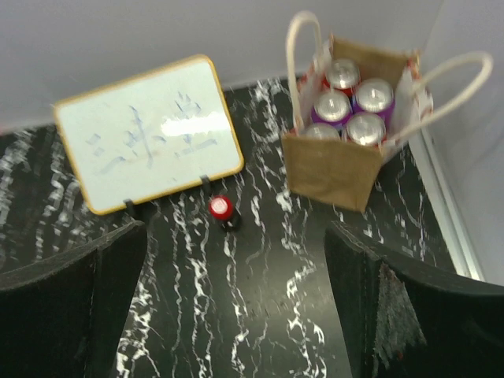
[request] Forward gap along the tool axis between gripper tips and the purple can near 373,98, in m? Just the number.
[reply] 0.318
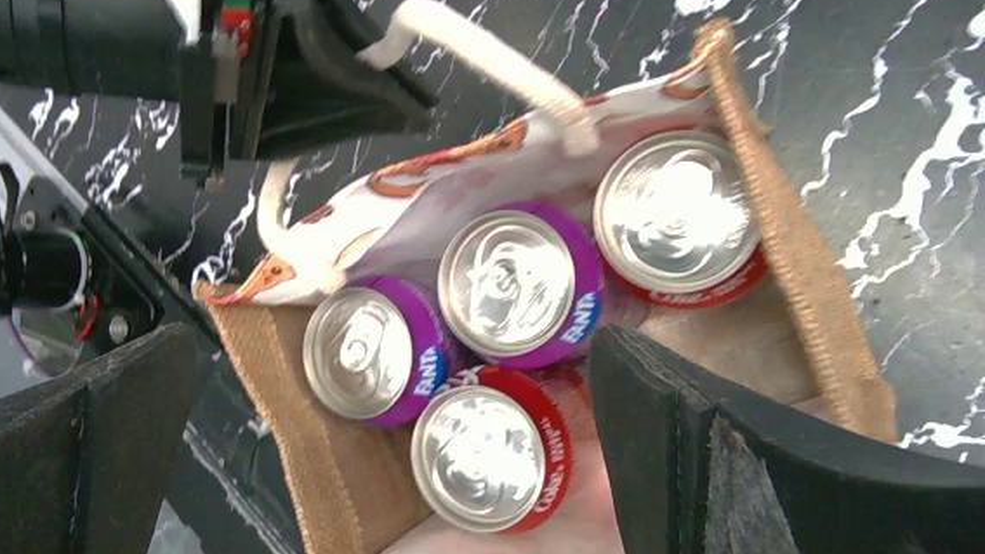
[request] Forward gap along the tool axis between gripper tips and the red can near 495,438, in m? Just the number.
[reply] 0.026
